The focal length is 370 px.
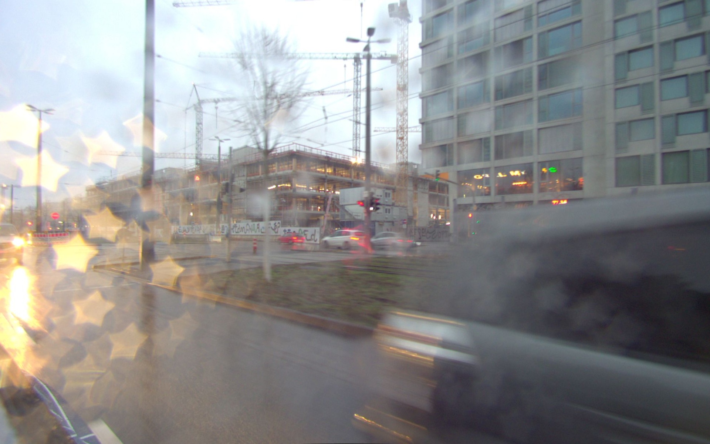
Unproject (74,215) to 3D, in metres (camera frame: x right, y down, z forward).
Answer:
(-26.34, -0.46, 35.27)

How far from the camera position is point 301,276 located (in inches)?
437

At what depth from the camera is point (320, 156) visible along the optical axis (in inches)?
2875

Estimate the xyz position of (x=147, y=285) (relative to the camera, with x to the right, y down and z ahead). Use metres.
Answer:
(-5.43, 1.70, 9.91)

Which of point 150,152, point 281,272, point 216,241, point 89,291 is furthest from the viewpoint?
point 216,241

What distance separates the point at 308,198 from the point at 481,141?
135 ft

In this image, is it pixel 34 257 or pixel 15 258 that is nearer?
pixel 15 258

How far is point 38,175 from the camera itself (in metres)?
33.9

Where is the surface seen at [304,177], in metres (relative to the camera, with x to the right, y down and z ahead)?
(-8.74, -8.07, 71.42)

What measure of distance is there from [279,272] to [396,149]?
66102 millimetres

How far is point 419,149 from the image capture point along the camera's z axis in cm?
4517

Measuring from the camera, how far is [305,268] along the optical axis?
12.8 metres

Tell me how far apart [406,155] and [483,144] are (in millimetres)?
36031

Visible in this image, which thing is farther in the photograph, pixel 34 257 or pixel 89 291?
pixel 34 257

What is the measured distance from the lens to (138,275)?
12.1 metres

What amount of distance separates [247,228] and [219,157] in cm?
1901

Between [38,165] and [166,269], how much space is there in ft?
101

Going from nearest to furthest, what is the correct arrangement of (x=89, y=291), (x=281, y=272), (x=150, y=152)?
(x=89, y=291) < (x=281, y=272) < (x=150, y=152)

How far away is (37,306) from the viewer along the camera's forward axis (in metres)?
7.36

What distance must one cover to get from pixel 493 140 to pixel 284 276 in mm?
34358

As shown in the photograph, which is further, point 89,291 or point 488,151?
point 488,151

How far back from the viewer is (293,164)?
227 feet

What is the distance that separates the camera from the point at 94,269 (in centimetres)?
1376
